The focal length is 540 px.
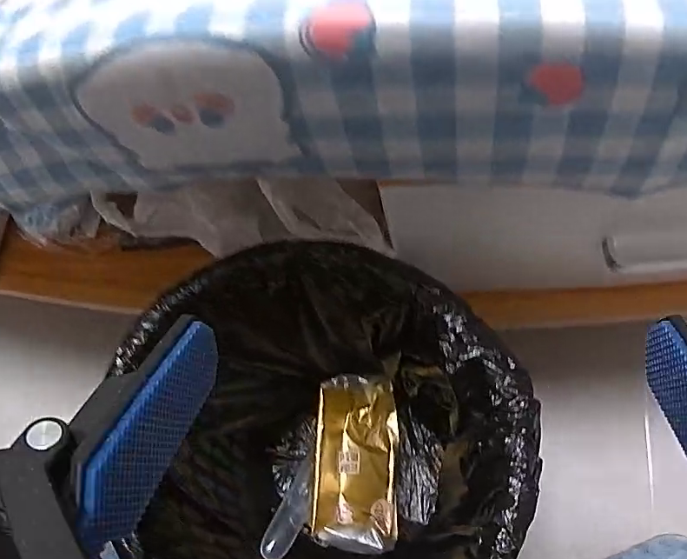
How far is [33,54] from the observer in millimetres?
196

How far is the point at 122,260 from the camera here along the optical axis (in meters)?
0.506

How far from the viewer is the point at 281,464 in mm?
533

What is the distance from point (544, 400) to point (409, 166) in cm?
40.3

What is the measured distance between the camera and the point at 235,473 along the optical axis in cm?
47.9

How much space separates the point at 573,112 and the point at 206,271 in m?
0.269

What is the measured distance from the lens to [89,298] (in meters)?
0.502

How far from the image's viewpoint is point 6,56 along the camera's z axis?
20.1 centimetres

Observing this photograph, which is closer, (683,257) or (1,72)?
(1,72)

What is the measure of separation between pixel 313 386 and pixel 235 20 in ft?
1.295

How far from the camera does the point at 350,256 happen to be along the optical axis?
355 millimetres

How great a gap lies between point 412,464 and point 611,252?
271 millimetres

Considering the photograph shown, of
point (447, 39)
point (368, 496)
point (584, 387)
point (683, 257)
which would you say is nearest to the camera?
point (447, 39)

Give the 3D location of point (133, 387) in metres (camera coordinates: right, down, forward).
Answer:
(-0.039, 0.021, 0.092)

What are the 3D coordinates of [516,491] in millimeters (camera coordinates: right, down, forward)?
(90, 123, 274)

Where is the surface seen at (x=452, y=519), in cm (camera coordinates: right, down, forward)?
(7.3, 18.3, 37.0)

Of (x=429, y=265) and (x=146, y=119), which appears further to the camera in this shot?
(x=429, y=265)

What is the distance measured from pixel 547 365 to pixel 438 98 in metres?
0.444

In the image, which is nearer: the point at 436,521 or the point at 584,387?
the point at 436,521

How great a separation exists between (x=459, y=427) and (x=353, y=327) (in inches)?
4.81

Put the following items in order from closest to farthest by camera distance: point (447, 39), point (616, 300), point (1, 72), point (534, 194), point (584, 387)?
point (447, 39)
point (1, 72)
point (534, 194)
point (616, 300)
point (584, 387)

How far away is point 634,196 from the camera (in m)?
0.233

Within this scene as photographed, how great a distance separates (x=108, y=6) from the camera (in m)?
0.198
